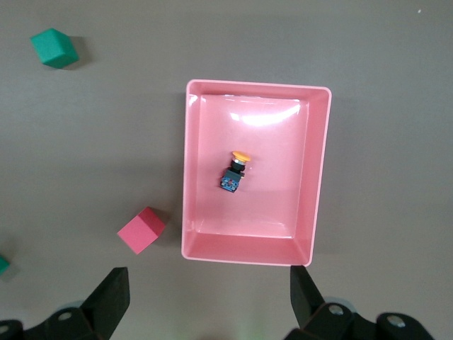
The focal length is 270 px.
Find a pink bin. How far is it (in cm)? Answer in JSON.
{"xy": [318, 178], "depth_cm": 47.3}
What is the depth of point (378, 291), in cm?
61.5
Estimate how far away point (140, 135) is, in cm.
57.1
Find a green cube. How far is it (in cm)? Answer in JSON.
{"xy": [54, 48], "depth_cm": 49.9}
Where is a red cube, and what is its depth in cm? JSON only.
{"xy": [142, 229], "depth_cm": 54.1}
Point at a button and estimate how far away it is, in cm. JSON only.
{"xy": [233, 172], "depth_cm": 54.8}
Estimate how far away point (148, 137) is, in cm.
57.1
